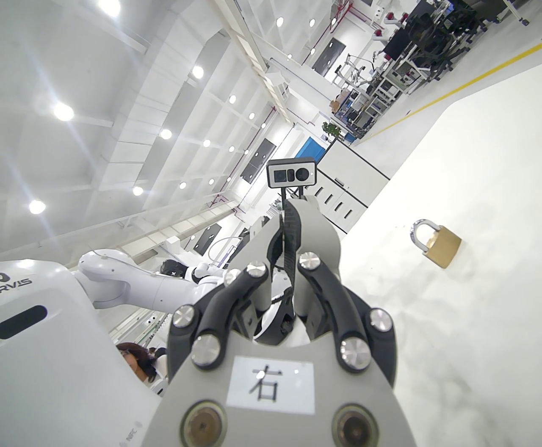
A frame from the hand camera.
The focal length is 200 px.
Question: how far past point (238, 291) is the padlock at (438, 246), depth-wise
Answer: 0.17 m

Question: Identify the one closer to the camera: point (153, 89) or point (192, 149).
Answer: point (153, 89)

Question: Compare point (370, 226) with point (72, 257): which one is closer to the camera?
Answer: point (370, 226)

